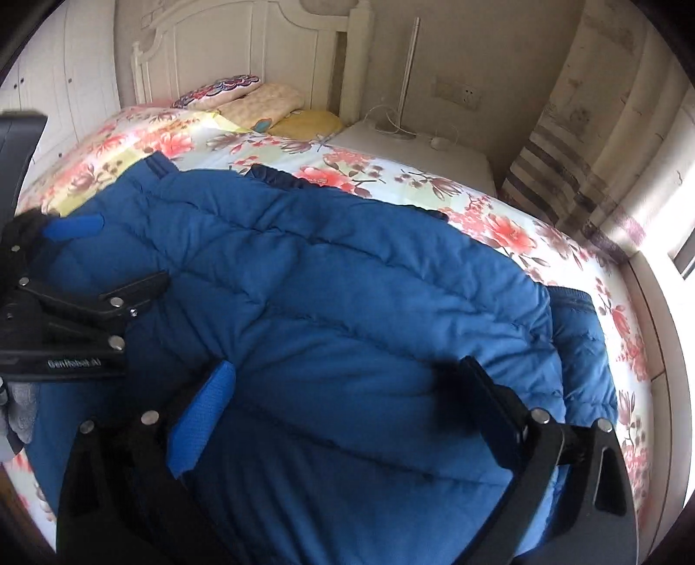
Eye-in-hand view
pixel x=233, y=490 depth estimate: 0.077 metres
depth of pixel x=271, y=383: 0.105 metres
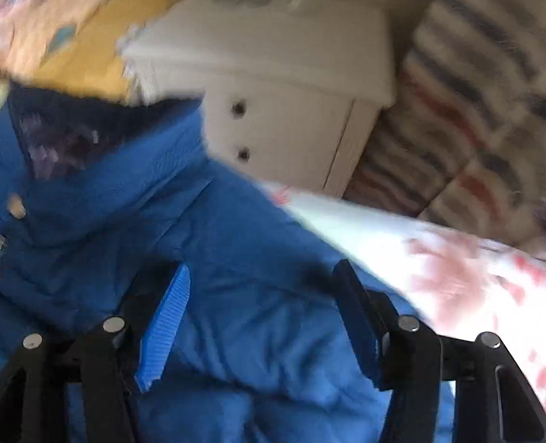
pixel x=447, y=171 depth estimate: 0.500 metres
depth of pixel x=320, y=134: 0.527 metres
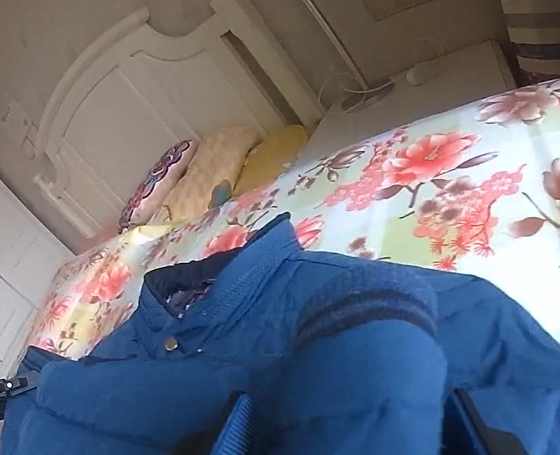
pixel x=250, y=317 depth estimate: 0.251 metres
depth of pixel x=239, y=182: 1.092 metres
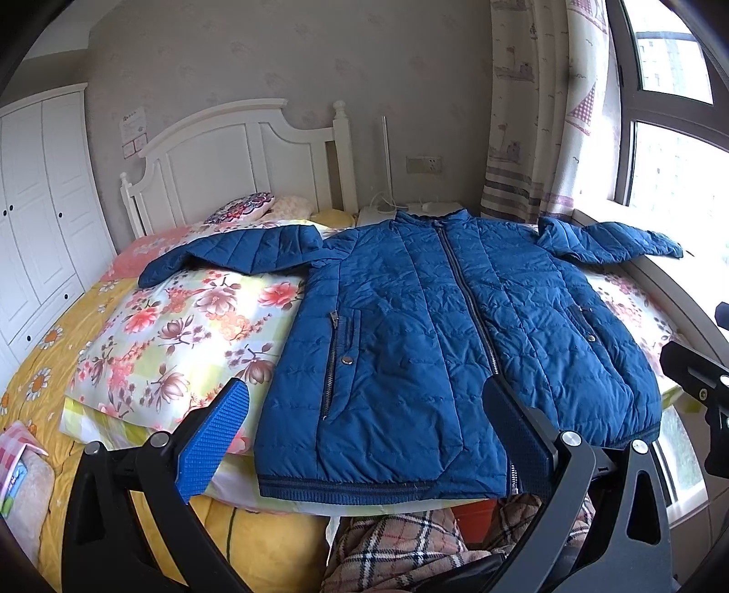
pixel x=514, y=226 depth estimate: 0.603 metres
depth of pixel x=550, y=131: 0.647 metres
